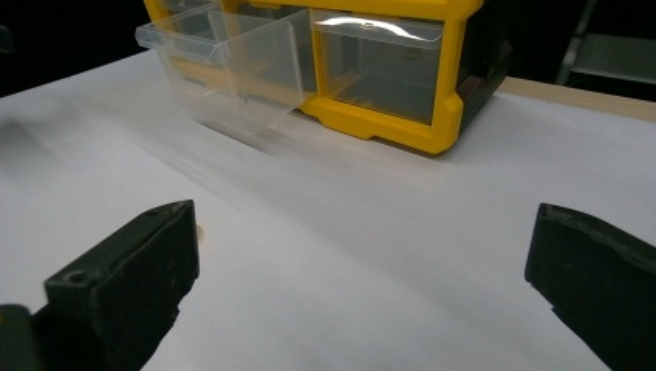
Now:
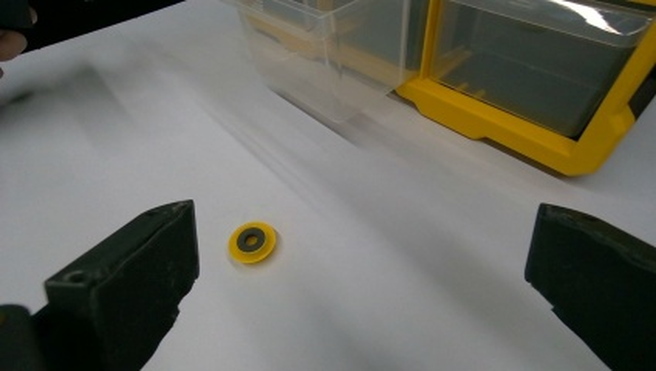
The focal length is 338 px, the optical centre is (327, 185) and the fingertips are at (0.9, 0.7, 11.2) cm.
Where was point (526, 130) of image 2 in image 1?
[400, 124]
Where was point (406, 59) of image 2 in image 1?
[302, 83]
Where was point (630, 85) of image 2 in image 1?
[448, 77]
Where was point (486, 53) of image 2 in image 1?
[373, 76]
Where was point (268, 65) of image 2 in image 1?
[189, 102]
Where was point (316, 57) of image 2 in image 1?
[232, 93]
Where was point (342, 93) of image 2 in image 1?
[252, 115]
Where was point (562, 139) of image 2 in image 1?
[423, 126]
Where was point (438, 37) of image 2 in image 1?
[327, 64]
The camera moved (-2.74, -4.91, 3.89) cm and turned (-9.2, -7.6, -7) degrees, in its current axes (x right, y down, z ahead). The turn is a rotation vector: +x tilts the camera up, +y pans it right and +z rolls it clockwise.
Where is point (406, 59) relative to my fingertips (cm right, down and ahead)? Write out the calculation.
In image 1: (302, 83)
Lens distortion: small
With the camera's turn undone = (302, 83) rotated by (9.2, 7.6, 7) degrees = (364, 20)
Disparity in x = 364 - 406 = -42 px
Pixels from centre = 364 - 327 = 37 px
Depth = (focal length * move right - pixels from centre * move ahead) / disparity = (338 * (-2.74) - 37 * 3.89) / (-42) = (-926.12 - 143.93) / (-42) = -1070.05 / (-42) = 25.5 cm
Right of the camera = (x - centre x) * depth / focal length = (406 - 327) * 25.5 / 338 = 6.0 cm
Down from the camera = (y - centre y) * depth / focal length = (59 - 185) * 25.5 / 338 = -9.5 cm
From the fingertips = (right, down, depth) - fingertips = (6.0, -9.5, 25.5) - (0.9, 0.7, 11.2) = (5.1, -10.2, 14.3) cm
Between the fingers? no
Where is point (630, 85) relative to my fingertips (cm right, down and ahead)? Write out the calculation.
In image 1: (448, 77)
Lens distortion: small
With the camera's turn undone = (448, 77) rotated by (9.2, 7.6, 7) degrees = (530, 25)
Disparity in x = 530 - 630 = -100 px
Pixels from centre = 530 - 327 = 203 px
Depth = (focal length * move right - pixels from centre * move ahead) / disparity = (338 * (-2.74) - 203 * 3.89) / (-100) = (-926.12 - 789.67) / (-100) = -1715.79 / (-100) = 17.2 cm
Right of the camera: about 15.6 cm
Down from the camera: about -5.1 cm
From the fingertips = (right, down, depth) - fingertips = (15.6, -5.1, 17.2) - (0.9, 0.7, 11.2) = (14.7, -5.8, 6.0) cm
Between the fingers? no
